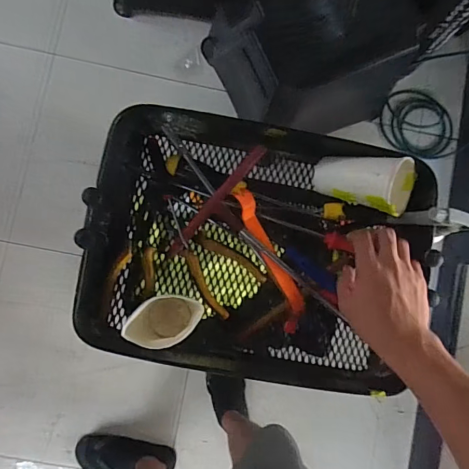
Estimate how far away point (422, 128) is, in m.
1.322
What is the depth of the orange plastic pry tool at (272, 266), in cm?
54.3
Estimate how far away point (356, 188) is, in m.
0.513
